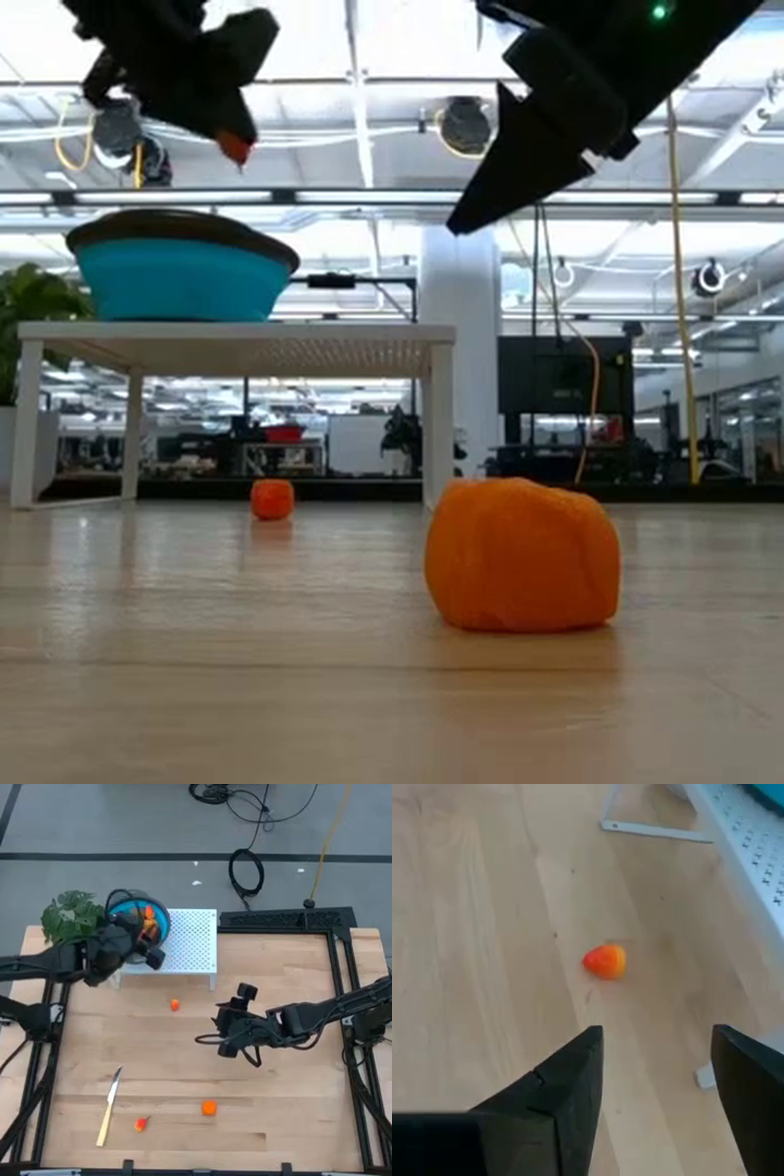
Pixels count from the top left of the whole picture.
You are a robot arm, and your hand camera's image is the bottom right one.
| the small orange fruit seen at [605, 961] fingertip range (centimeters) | 19.3 |
